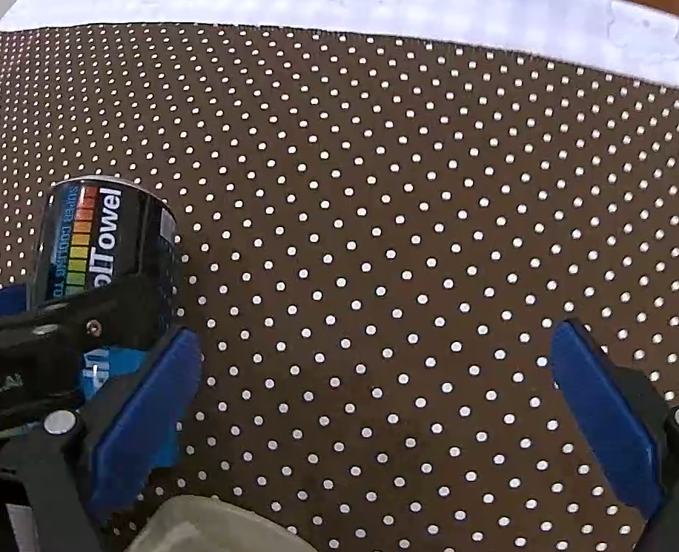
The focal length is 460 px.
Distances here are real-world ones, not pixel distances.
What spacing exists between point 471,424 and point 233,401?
0.093m

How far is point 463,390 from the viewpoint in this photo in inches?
6.49

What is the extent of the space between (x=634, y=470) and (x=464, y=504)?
0.095 m

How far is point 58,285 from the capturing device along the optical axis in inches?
5.55

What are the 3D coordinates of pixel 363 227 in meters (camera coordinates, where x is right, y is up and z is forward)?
(0.010, 0.021, 0.193)

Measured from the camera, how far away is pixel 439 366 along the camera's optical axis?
0.556ft

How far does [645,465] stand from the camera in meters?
0.066

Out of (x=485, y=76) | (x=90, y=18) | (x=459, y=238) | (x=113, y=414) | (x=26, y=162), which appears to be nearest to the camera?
(x=113, y=414)

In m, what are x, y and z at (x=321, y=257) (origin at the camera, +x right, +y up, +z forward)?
(-0.008, 0.008, 0.193)

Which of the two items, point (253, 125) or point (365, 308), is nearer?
point (365, 308)

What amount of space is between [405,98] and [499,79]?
0.165ft

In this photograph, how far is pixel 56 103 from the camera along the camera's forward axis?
0.266m

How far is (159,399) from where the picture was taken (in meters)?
0.096

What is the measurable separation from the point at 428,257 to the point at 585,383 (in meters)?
0.099

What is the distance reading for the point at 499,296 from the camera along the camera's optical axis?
17.3cm

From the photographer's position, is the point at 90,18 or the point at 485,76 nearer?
the point at 485,76

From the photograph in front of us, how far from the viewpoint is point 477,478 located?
153mm
